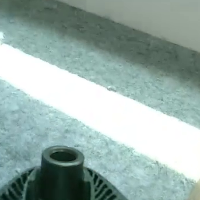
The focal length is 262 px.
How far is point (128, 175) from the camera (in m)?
0.236
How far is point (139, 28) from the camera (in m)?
0.439
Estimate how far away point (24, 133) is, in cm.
25.4
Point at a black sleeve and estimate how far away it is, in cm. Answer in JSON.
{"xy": [61, 176], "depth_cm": 11.2}
